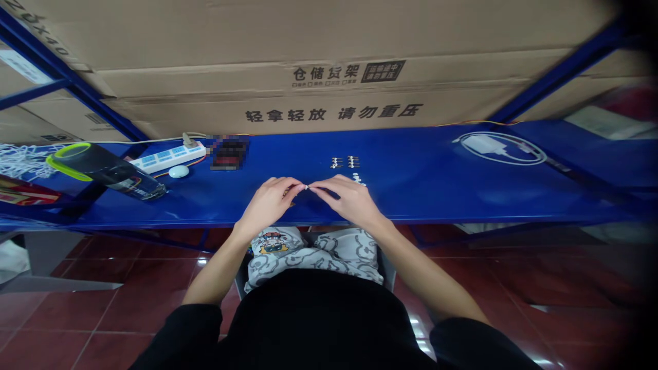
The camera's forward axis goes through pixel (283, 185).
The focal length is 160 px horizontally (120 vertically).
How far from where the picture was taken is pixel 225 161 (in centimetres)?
47.4

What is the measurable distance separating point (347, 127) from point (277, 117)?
0.228 m

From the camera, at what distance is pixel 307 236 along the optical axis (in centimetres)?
63.6

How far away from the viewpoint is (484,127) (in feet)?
1.670

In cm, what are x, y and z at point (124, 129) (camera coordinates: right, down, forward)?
(-50.0, -23.2, 51.2)

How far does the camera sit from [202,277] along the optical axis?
28.2 centimetres

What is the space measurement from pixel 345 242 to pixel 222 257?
376 mm

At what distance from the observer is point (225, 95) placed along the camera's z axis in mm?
404

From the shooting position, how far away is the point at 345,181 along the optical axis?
0.279 m

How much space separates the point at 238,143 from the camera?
54.1 centimetres

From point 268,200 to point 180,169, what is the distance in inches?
12.50

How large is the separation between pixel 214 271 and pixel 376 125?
2.117 ft

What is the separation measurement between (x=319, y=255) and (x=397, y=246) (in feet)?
0.856

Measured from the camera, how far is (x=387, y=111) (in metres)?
0.465

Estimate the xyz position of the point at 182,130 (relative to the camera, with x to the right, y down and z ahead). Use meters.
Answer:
(-0.327, -0.237, 0.527)

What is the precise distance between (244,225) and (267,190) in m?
0.084

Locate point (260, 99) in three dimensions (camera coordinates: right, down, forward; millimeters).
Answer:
(-60, -292, 416)

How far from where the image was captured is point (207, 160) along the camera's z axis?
0.472 meters
